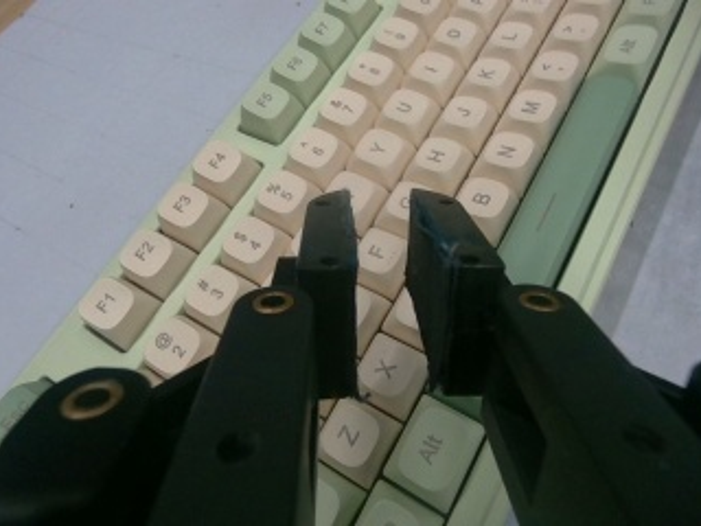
Q: Is the point at (377, 141) less than 300mm away from where the picture was taken?
(A) No (B) Yes
A: B
Q: I'm trying to figure out if the point at (117, 476) or the point at (82, 136) is closer to the camera. Which?
(A) the point at (82, 136) (B) the point at (117, 476)
A: B
Q: Compute the depth of the point at (351, 378) in camera coordinates.
(A) 371mm (B) 85mm (C) 178mm (D) 775mm
A: B
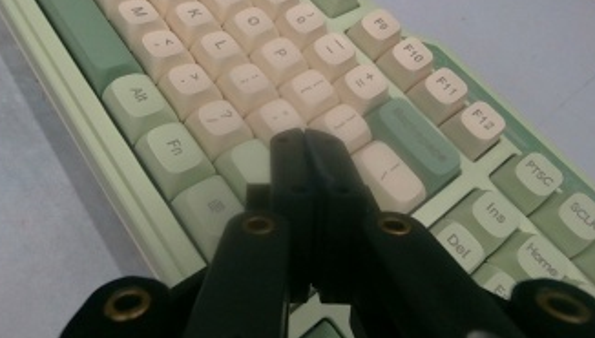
Q: Is the point at (73, 28) less than 60mm away from where the picture was taken?
(A) No (B) Yes
A: A
Q: I'm trying to figure out if the point at (278, 318) or the point at (327, 296) is closer to the camera. Which?
(A) the point at (278, 318) (B) the point at (327, 296)
A: A
Q: Compute the depth of the point at (88, 95) in camera coordinates.
(A) 239mm (B) 130mm (C) 439mm
A: B
